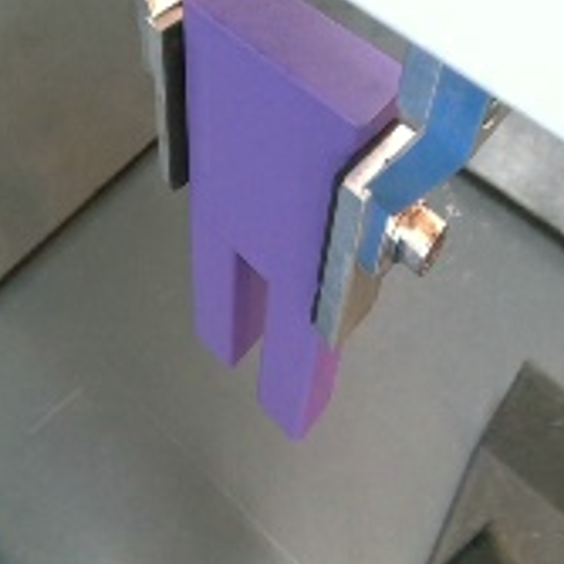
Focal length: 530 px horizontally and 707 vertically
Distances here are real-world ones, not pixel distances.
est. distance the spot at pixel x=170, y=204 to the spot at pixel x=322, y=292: 222 mm
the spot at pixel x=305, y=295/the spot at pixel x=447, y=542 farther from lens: the spot at pixel x=447, y=542
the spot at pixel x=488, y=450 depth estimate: 286 mm
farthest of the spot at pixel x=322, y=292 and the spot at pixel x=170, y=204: the spot at pixel x=170, y=204
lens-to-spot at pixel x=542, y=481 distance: 278 mm
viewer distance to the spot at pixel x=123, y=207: 335 mm
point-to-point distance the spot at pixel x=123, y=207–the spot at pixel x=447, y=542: 237 mm
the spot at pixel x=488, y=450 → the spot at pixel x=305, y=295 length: 180 mm
